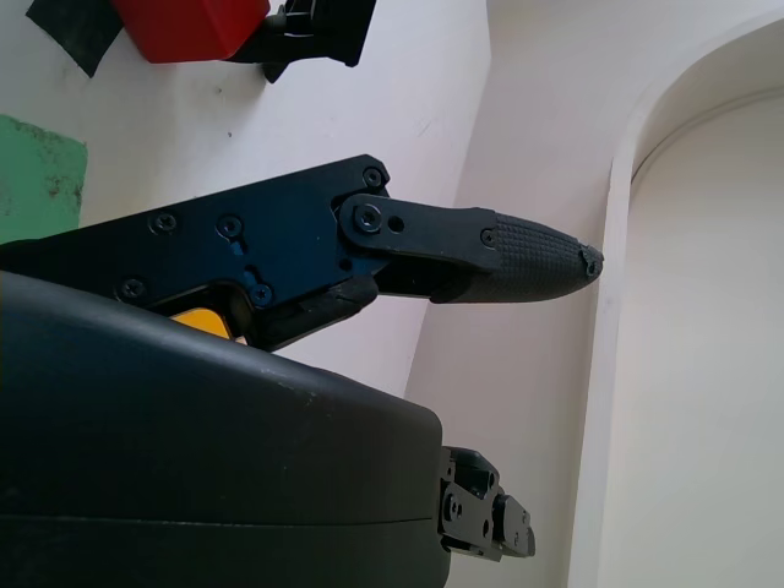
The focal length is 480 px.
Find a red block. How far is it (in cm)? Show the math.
Location: (173, 31)
Edges: (129, 31), (252, 31)
Apparent size = 252 − 129 = 123 px
Actual size ≈ 5.5 cm
Depth = focal length × actual size / apparent size = 480 × 5.5 / 123 = 21.5 cm
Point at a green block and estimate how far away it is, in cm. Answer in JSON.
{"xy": [42, 162], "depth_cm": 13.7}
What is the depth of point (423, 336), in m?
0.870
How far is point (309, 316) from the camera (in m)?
0.087
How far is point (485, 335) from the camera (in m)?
0.846
